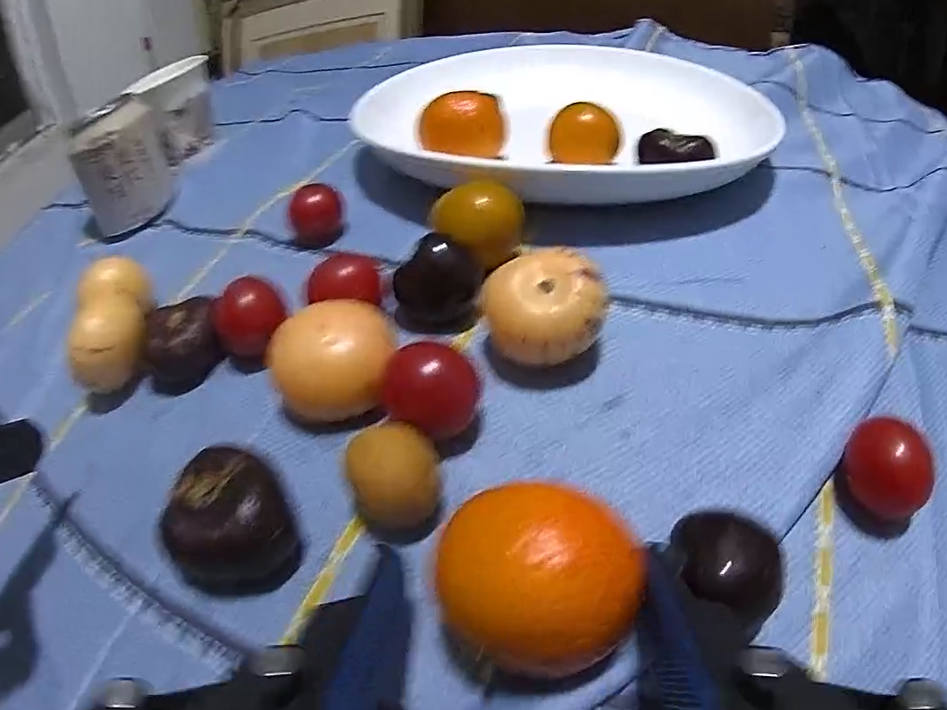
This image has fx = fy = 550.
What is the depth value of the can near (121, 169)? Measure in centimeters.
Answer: Roughly 25.4 centimeters.
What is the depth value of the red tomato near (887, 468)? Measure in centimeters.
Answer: Roughly 12.8 centimeters.
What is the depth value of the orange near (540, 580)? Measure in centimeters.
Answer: Roughly 9.7 centimeters.
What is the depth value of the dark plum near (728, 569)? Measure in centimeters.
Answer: Roughly 11.2 centimeters.
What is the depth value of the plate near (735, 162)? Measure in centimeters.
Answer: Roughly 21.5 centimeters.
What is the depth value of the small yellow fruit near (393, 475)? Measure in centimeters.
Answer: Roughly 13.5 centimeters.
